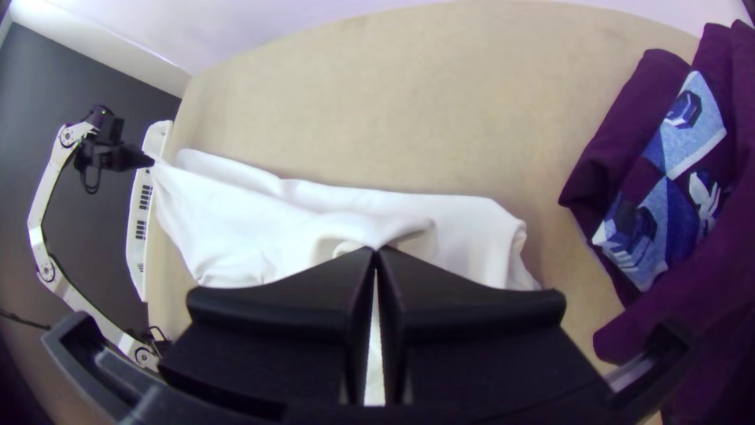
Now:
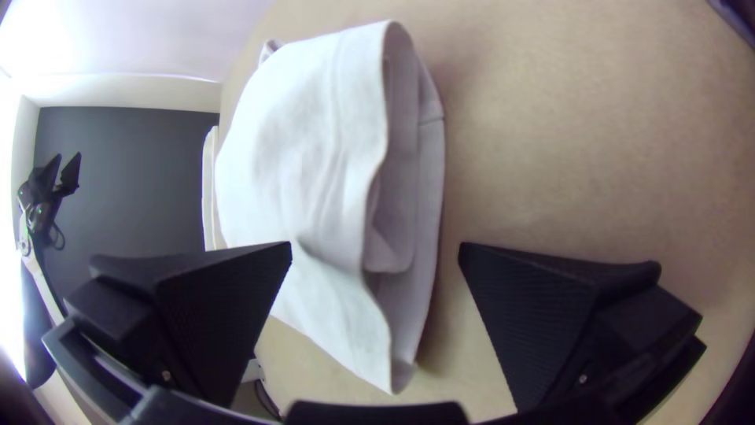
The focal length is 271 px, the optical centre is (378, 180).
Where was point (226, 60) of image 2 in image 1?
[203, 59]
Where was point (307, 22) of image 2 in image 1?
[317, 119]
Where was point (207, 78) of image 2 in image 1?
[177, 65]
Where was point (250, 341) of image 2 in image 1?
on the gripper
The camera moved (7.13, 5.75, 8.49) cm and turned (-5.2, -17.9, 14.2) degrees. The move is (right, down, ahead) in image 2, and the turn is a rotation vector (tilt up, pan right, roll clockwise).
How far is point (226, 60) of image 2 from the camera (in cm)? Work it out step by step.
Match in image 1: (203, 59)
Lens distortion: too large to triangulate
Depth: about 76.2 cm
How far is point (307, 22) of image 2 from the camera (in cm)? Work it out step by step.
Match in image 1: (317, 119)
Lens distortion: too large to triangulate
Depth: about 21.3 cm
